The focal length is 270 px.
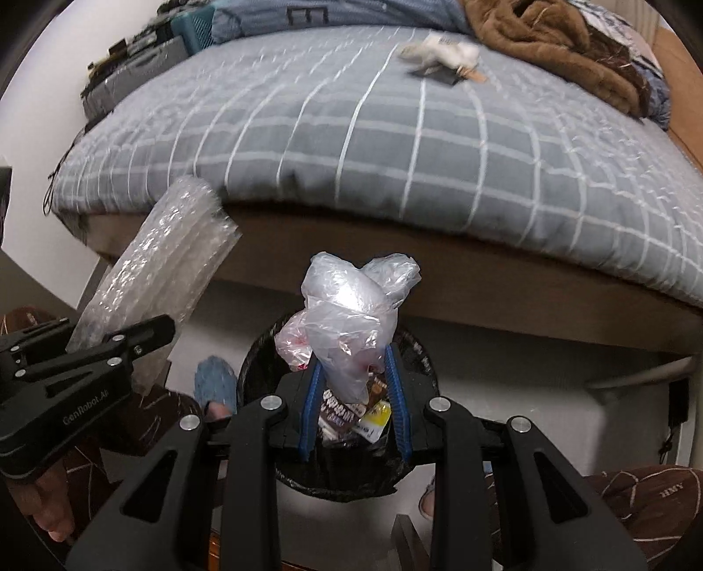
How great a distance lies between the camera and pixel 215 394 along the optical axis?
1.749 feet

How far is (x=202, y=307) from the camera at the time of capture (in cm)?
70.2

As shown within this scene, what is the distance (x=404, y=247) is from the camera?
10.27 inches

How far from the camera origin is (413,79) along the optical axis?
0.730 feet

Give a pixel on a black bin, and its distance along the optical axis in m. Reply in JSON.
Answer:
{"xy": [259, 364], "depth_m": 0.378}

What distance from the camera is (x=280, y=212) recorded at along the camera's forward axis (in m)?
0.254

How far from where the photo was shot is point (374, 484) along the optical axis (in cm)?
27.3

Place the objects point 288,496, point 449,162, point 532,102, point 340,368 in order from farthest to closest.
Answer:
point 288,496, point 532,102, point 449,162, point 340,368

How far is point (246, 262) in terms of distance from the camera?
14.23 inches

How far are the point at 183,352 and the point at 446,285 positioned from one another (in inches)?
27.89

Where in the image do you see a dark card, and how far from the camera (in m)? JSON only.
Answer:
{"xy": [448, 75], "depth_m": 0.231}

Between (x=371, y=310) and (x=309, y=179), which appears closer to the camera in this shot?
(x=371, y=310)

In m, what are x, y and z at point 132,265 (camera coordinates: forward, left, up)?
(0.117, 0.131, 0.012)

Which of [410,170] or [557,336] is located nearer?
[410,170]

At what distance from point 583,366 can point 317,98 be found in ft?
2.782

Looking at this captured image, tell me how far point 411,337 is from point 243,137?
0.315m

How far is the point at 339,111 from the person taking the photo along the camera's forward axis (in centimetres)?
18.4

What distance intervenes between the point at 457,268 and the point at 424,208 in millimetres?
104

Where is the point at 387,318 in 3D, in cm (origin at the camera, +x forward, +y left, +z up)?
(11.0, -1.2, -1.3)
